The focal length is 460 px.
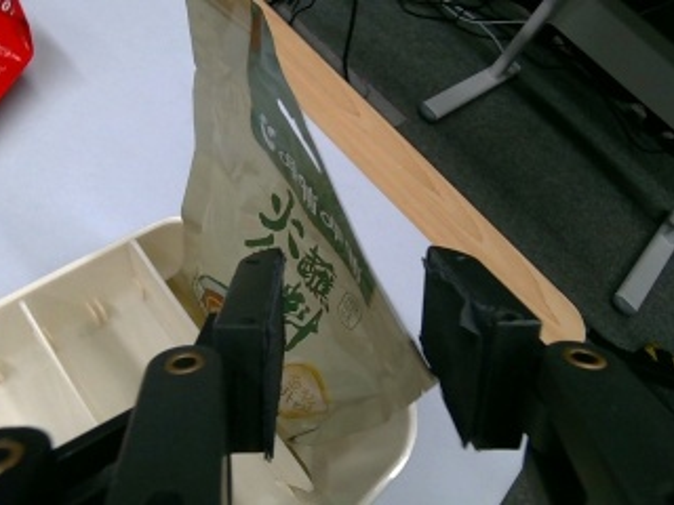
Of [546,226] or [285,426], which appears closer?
[285,426]

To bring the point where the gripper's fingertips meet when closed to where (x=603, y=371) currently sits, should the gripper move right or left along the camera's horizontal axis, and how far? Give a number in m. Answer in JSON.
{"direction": "right", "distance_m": 0.034}

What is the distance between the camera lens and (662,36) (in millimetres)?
1265

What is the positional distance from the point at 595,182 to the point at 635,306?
0.453m

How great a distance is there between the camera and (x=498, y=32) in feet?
5.729

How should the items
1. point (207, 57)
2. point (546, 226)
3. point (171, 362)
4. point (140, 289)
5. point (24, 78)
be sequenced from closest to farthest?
point (171, 362), point (207, 57), point (140, 289), point (24, 78), point (546, 226)

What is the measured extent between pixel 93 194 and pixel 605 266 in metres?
1.468

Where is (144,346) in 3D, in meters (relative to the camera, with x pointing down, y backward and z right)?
(0.048, -0.230, -0.099)

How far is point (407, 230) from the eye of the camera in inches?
12.92

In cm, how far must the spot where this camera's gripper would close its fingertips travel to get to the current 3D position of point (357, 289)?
3.0

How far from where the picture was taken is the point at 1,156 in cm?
25.2

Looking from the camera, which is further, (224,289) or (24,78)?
(24,78)

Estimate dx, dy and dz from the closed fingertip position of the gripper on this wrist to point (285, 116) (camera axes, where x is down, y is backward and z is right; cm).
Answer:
(-4.7, -2.2, -1.9)

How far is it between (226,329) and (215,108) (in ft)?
0.364

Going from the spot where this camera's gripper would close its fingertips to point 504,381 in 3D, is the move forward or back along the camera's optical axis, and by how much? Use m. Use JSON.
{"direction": "back", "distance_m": 0.037}

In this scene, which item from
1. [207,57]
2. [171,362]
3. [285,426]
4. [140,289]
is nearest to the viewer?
[171,362]

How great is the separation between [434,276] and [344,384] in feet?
0.279

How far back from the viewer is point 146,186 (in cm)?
27.4

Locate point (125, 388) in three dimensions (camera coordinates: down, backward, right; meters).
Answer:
(0.067, -0.219, -0.104)

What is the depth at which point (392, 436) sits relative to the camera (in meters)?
0.165

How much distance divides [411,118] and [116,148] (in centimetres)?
122.6

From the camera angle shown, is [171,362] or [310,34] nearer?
[171,362]

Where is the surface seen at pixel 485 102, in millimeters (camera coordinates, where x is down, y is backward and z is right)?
(-501, -1544, 492)

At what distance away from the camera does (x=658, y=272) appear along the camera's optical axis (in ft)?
4.580

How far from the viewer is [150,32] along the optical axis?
12.91 inches

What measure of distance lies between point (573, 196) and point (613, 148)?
352 millimetres

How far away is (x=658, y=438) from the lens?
0.177 ft
